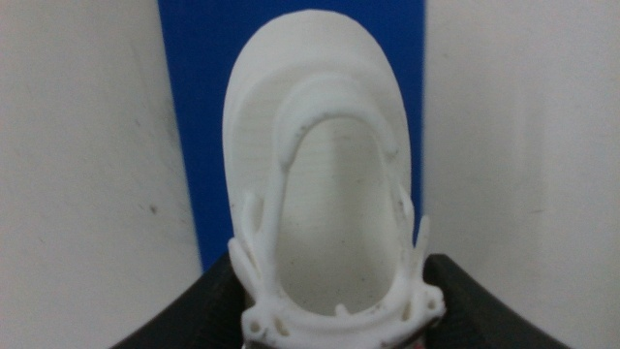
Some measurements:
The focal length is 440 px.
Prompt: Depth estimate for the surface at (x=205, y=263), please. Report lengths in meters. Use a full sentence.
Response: The surface at (x=205, y=263) is at a depth of 0.195 metres.

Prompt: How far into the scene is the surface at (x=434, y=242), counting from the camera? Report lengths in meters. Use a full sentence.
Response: The range from the camera to the surface at (x=434, y=242) is 0.207 metres.

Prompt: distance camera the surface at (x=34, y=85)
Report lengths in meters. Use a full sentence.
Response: The surface at (x=34, y=85) lies at roughly 0.165 metres from the camera.

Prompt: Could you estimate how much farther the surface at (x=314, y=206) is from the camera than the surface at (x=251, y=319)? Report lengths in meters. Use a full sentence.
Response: The depth of the surface at (x=314, y=206) exceeds that of the surface at (x=251, y=319) by 0.038 metres.

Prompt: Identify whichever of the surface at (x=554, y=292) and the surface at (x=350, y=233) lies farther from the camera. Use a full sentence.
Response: Of the surface at (x=554, y=292) and the surface at (x=350, y=233), the camera is farther from the surface at (x=554, y=292).

